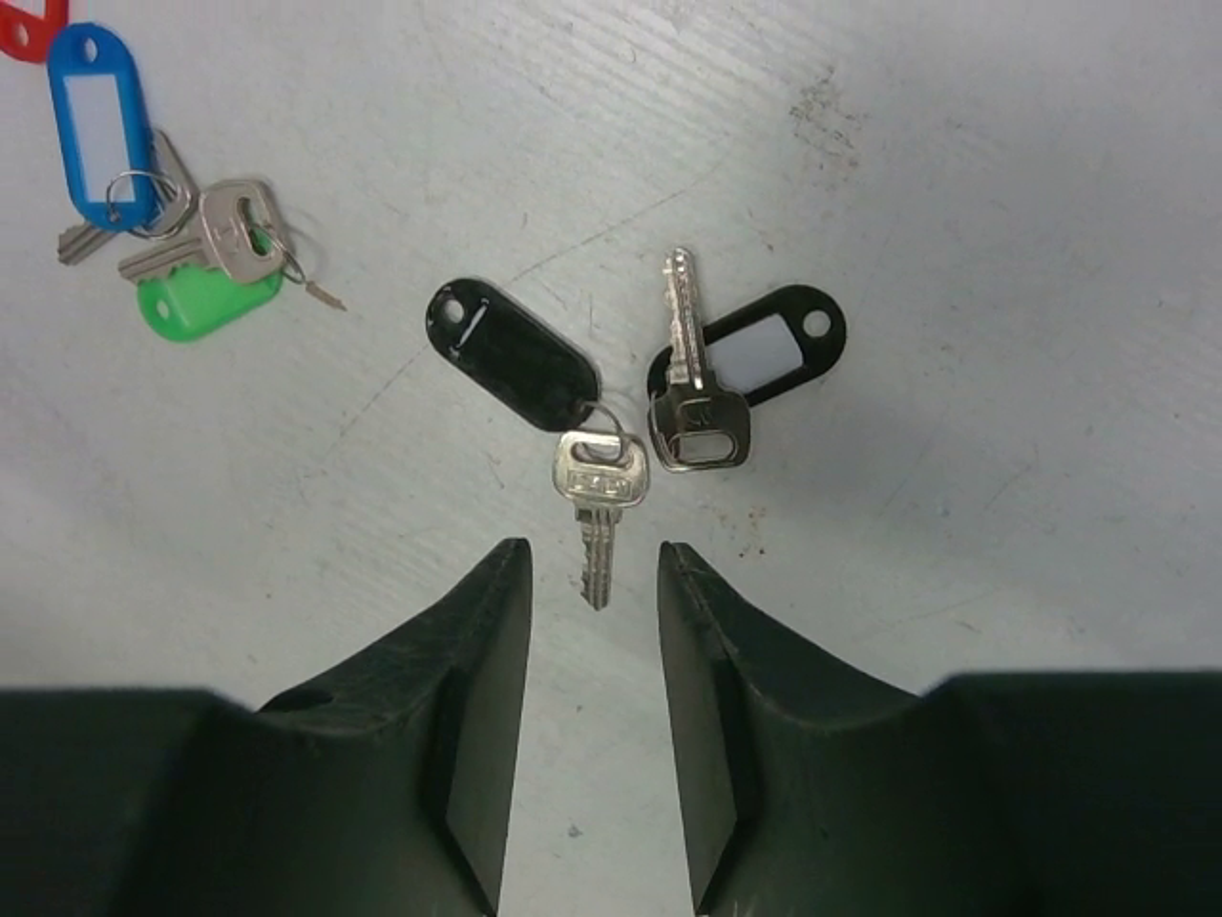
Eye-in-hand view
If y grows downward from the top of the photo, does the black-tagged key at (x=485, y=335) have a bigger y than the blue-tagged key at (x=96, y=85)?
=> yes
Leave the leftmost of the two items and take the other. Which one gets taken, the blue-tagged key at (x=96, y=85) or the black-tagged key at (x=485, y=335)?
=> the black-tagged key
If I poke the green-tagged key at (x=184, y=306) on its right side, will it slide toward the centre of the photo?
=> no
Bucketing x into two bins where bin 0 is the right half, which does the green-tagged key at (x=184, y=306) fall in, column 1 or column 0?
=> column 1
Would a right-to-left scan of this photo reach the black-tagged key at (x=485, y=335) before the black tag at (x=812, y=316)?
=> no
